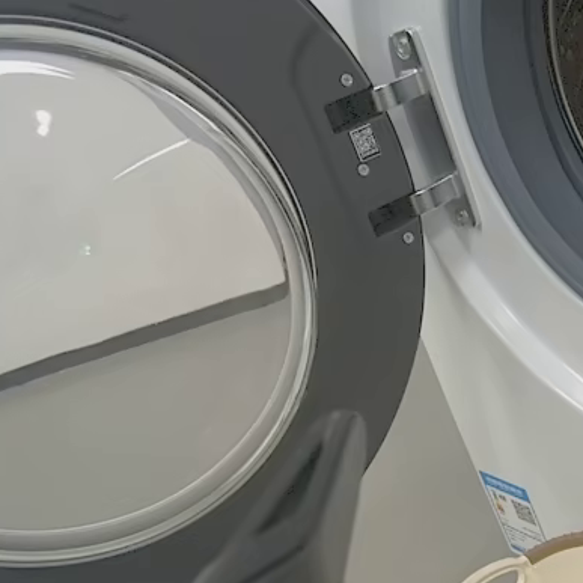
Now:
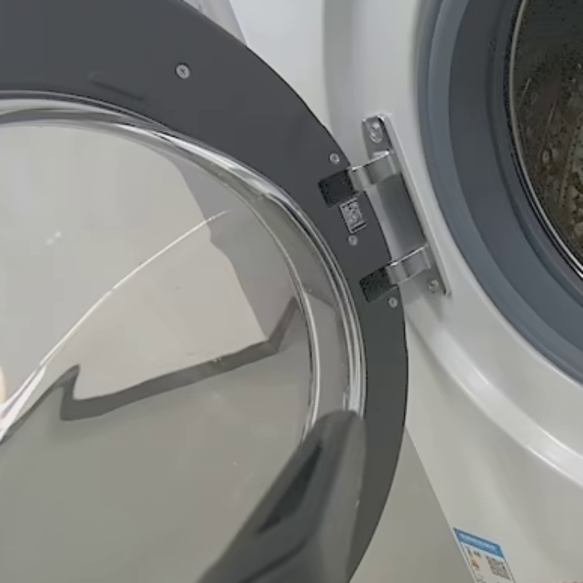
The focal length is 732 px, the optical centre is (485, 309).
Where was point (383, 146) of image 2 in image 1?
[411, 63]
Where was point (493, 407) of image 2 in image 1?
[522, 347]
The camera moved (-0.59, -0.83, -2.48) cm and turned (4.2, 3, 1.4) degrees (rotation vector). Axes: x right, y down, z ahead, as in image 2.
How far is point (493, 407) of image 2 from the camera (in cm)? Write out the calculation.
In image 1: (522, 347)
Lens distortion: small
With the camera's turn undone = (522, 347) rotated by (-4.2, -3, -1.4) degrees = (485, 401)
Shift in x = 485 - 493 = -8 px, too small to triangulate
Estimated depth ≈ 53.8 cm
